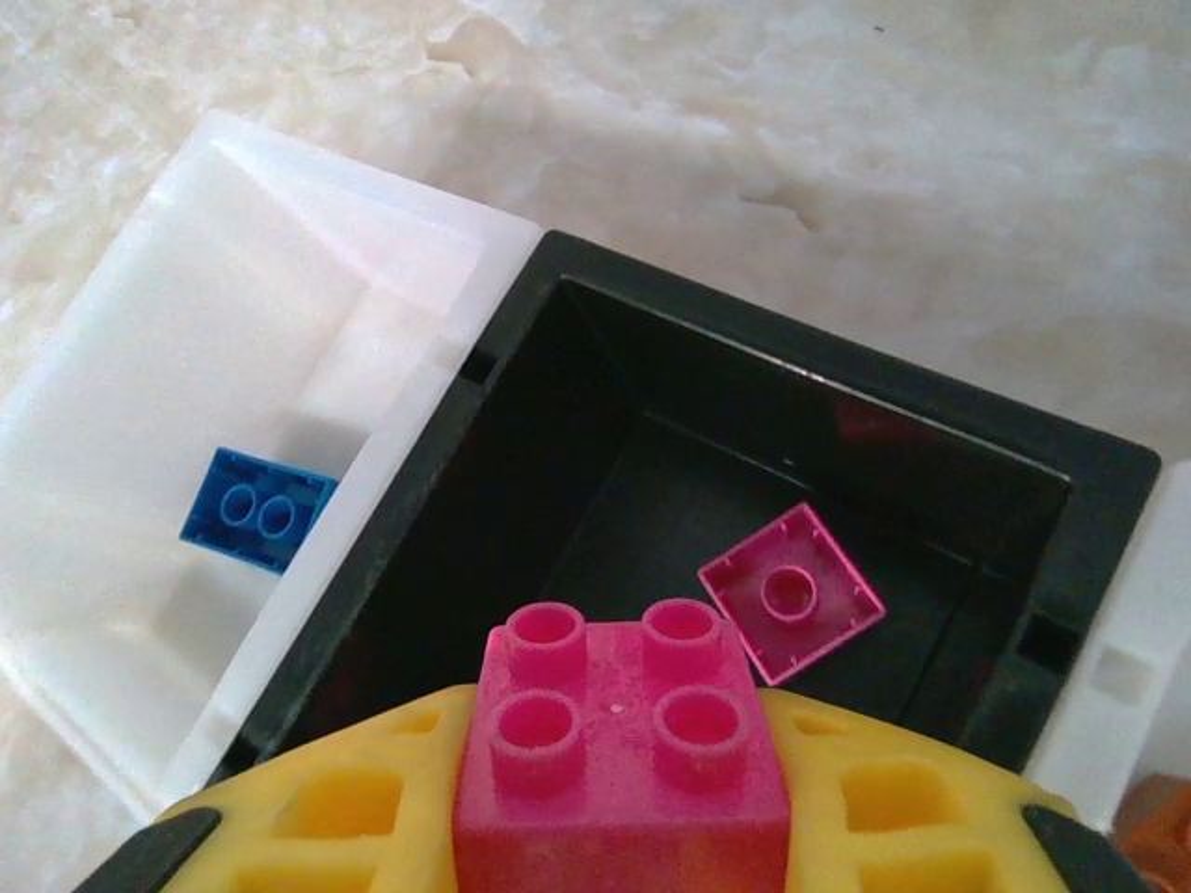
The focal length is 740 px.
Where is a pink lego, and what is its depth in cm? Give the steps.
Location: (615, 773)
Edges: (468, 746), (773, 746)
Size in pixels = 773 - 468 = 305 px
Physical size ≈ 3.2 cm
Depth = focal length × physical size / size in pixels = 740 × 3.2 / 305 = 7.8 cm
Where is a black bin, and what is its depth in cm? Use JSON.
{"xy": [819, 369], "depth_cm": 13.1}
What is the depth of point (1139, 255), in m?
0.20
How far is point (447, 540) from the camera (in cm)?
15.9
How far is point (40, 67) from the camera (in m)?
0.39
